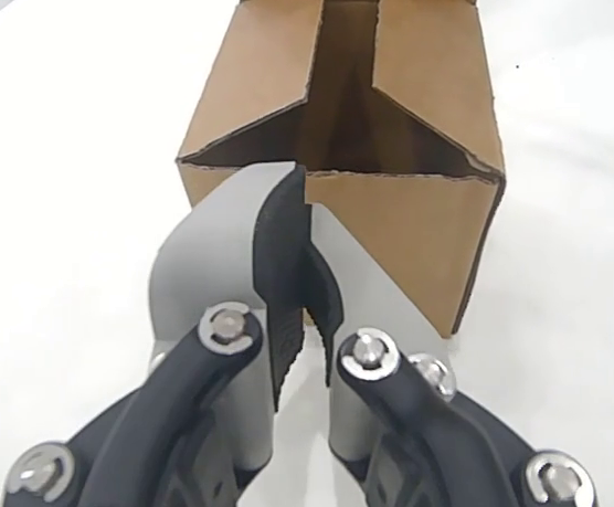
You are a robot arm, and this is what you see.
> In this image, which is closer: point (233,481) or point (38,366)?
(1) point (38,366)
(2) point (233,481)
(2)
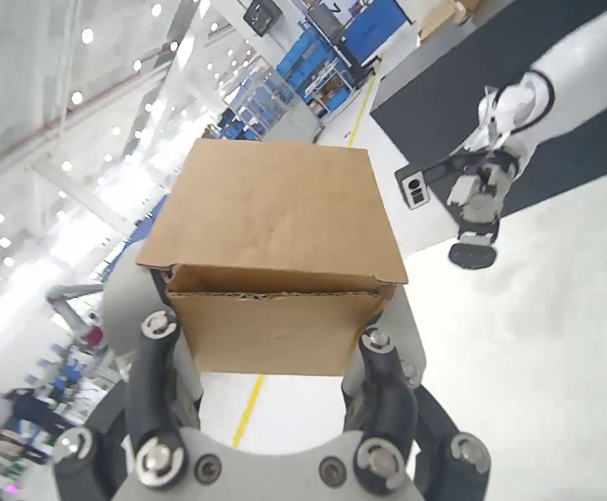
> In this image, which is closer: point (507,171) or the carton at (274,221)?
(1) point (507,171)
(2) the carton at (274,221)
(2)
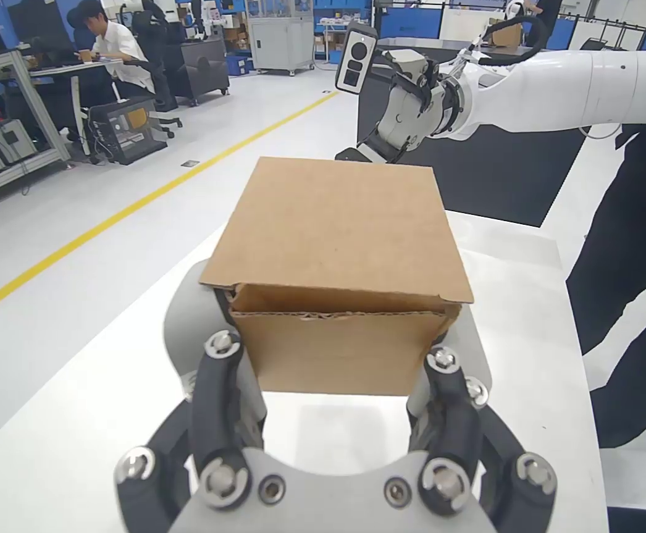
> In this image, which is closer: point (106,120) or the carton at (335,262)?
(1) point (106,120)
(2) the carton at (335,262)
(2)
